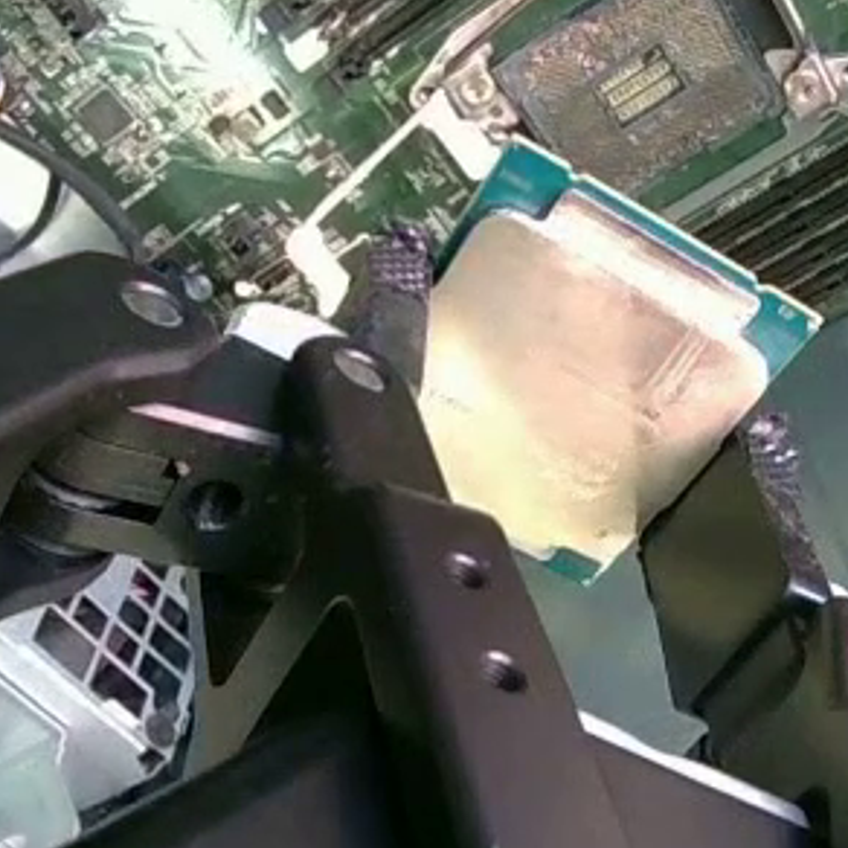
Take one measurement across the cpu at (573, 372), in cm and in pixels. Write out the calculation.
Real span ≈ 4.2 cm
Endpoints: (435, 286), (710, 458)
Span in pixels = √((710 - 435)² + (458 - 286)²) = 324 px
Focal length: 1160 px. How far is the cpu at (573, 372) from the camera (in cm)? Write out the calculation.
Distance from the camera = focal length × real span / span in pixels = 1160 × 4.2 / 324 = 15.0 cm
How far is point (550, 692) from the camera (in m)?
0.08
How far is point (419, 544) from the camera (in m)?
0.09
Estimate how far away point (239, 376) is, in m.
0.11
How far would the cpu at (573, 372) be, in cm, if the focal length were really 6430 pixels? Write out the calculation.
Distance from the camera = focal length × real span / span in pixels = 6430 × 4.2 / 324 = 83.4 cm
